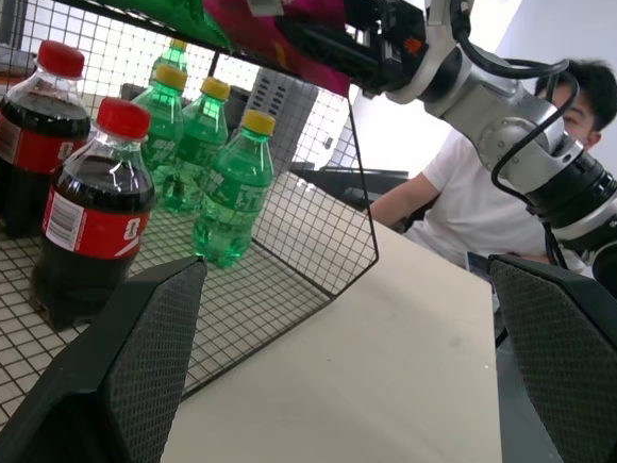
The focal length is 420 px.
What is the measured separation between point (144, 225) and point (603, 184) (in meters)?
0.339

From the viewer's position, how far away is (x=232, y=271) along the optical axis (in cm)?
43.1

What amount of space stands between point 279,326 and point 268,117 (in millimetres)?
192

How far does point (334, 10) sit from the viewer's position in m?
0.256

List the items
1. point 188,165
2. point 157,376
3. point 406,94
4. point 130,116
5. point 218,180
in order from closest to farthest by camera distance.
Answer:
point 157,376 < point 130,116 < point 406,94 < point 218,180 < point 188,165

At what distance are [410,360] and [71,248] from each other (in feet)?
1.059

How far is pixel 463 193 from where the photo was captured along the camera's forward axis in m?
1.146

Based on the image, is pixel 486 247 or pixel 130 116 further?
pixel 486 247

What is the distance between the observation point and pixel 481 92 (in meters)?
0.313

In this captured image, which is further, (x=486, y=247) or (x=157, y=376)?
(x=486, y=247)

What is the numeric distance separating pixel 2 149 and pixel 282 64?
0.214 m

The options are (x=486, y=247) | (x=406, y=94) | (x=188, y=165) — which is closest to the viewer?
(x=406, y=94)

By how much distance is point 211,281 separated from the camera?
0.403 metres

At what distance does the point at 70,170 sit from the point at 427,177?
3.556ft

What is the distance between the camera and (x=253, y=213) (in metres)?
0.412

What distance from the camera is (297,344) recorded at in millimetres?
371

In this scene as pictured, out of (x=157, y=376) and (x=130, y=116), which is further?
(x=130, y=116)

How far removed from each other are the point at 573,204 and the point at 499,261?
275mm

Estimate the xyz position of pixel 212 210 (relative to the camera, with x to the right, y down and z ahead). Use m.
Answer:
(-0.092, -0.020, 0.398)

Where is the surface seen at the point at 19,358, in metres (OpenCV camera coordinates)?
(-0.176, 0.077, 0.252)

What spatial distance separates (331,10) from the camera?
256 millimetres

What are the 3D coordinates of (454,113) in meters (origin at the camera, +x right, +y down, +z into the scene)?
(0.116, -0.094, 0.331)

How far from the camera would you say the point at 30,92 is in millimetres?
300
